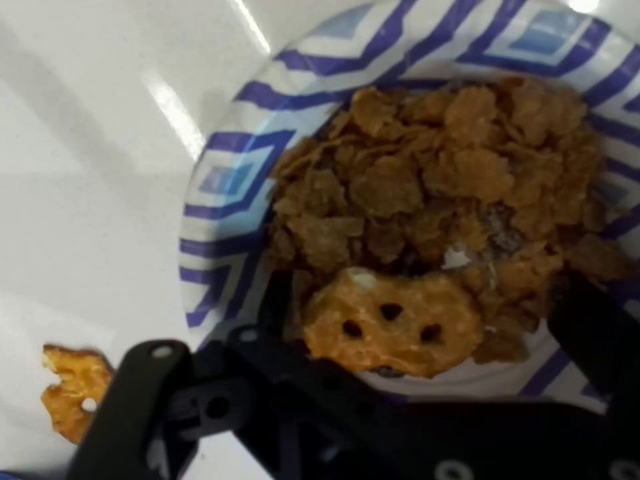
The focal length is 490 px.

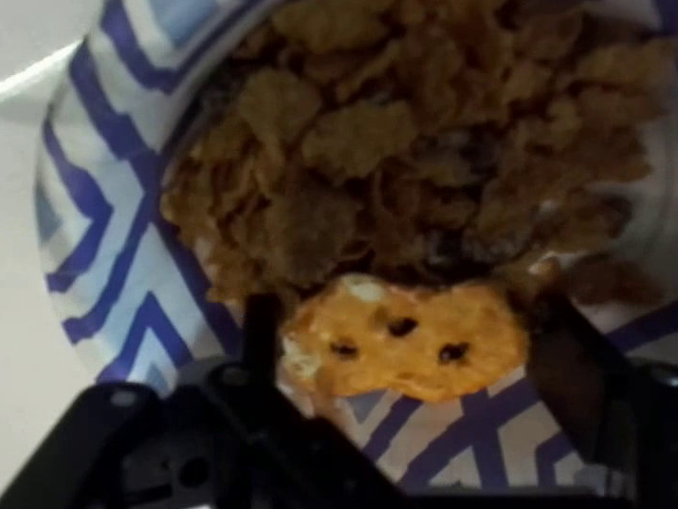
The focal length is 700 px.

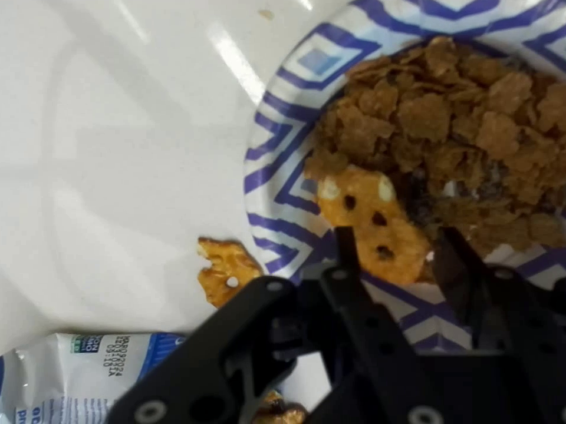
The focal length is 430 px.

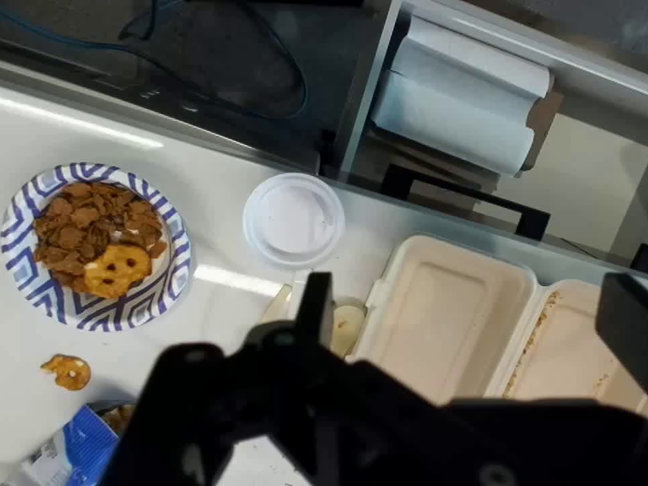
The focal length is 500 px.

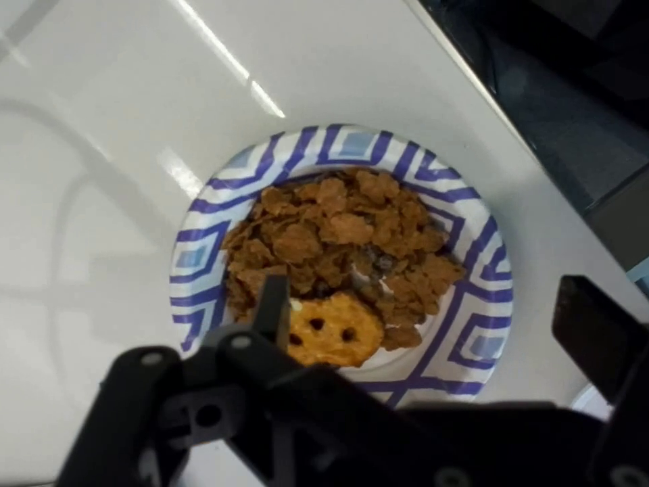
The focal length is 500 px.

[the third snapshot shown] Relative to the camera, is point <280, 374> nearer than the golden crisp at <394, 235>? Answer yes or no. Yes
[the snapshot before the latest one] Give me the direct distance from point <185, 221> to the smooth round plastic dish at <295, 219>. Around 101 mm
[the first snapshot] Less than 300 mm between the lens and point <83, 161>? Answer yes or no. Yes
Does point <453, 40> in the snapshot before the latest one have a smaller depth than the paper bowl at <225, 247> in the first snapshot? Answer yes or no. No
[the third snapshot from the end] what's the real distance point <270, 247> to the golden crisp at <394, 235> Around 48 mm
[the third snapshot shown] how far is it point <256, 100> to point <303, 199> Around 48 mm
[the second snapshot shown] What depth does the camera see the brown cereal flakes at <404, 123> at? Around 134 mm
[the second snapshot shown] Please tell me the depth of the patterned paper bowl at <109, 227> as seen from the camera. Around 134 mm
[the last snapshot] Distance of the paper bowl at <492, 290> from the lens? Around 207 mm
